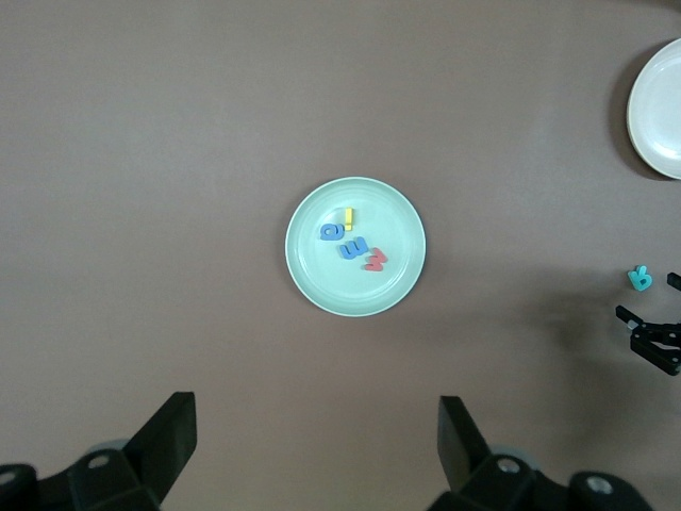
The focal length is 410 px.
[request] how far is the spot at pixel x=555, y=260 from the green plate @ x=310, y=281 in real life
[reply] Roughly 37.4 centimetres
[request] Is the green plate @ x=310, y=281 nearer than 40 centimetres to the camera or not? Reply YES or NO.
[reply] NO
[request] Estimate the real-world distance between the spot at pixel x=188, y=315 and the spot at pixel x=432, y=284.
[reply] Roughly 37.1 centimetres
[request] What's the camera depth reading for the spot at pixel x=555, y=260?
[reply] Roughly 62.5 centimetres
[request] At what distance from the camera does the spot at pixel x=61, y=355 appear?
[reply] Roughly 62.3 centimetres
